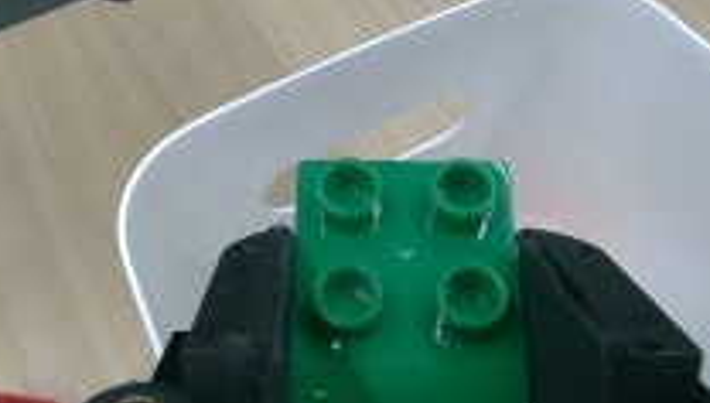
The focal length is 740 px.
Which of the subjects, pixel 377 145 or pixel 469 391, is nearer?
pixel 469 391

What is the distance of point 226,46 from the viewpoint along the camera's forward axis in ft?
1.44

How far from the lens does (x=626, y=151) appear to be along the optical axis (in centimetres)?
27.2

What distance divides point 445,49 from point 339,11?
221 mm

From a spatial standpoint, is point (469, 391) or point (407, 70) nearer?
point (469, 391)

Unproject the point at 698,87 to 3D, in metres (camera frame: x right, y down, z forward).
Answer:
(0.106, -0.035, 0.232)

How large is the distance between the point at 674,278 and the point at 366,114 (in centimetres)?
13.4

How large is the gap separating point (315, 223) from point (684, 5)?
42.1cm

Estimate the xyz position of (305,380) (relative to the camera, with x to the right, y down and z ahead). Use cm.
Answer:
(-0.6, 2.2, 8.8)

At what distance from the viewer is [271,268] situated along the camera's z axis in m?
0.08

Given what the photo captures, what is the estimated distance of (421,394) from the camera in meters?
0.09

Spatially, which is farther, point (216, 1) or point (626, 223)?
point (216, 1)

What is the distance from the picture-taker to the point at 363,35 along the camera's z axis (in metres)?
0.44

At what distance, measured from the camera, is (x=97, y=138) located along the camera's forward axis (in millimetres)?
405

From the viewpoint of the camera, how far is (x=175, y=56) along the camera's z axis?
43.6 centimetres

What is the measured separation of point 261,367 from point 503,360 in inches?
1.36

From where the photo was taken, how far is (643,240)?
0.943ft

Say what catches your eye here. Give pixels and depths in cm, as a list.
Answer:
- green block (404, 332): 8.9 cm
